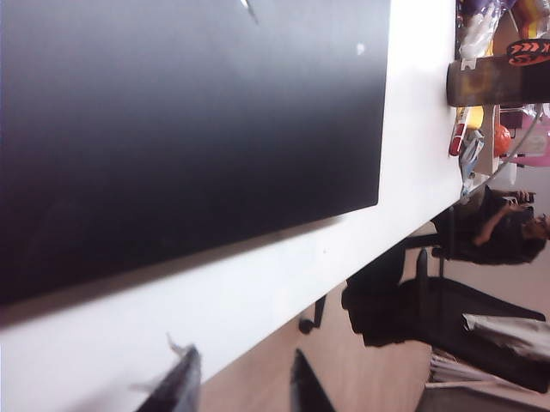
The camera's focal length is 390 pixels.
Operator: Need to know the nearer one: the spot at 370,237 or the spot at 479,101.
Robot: the spot at 370,237
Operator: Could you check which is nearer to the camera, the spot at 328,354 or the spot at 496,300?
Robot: the spot at 496,300
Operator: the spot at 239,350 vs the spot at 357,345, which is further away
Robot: the spot at 357,345
